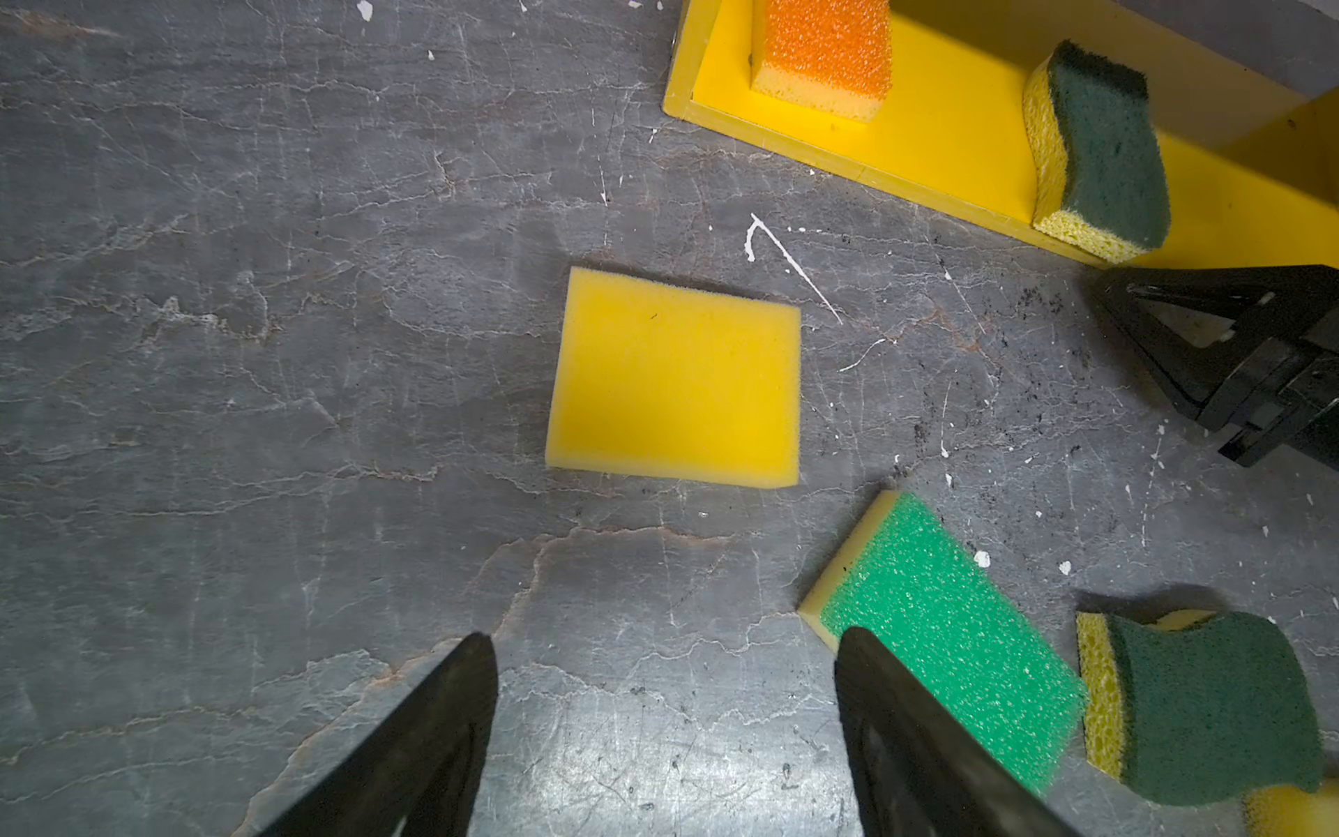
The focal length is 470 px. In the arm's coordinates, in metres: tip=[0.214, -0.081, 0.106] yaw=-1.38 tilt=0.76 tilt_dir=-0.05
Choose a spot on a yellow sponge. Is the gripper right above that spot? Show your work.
Yellow sponge: pixel (674, 377)
Spot straight below the gripper: (608, 603)
Gap right in the image: about 0.019 m
Gap up in the image: about 0.079 m
Image right, in the arm's axes = (cos(yaw), sin(yaw)) = (cos(-1.38), sin(-1.38)) = (0.190, -0.982)
Image up, in the arm's axes = (-sin(yaw), cos(yaw)) = (0.982, 0.190)
Move = gap right * image right + gap up * image up = 0.019 * (0.190, -0.982) + 0.079 * (0.982, 0.190) = (0.081, -0.004) m
Goal = tip + move = (0.214, -0.081) + (0.081, -0.004) = (0.295, -0.085) m
Length of the move = sqrt(0.081^2 + (-0.004)^2) = 0.081 m
Lined up (within 0.02 m)? 0.081 >= 0.02, so no
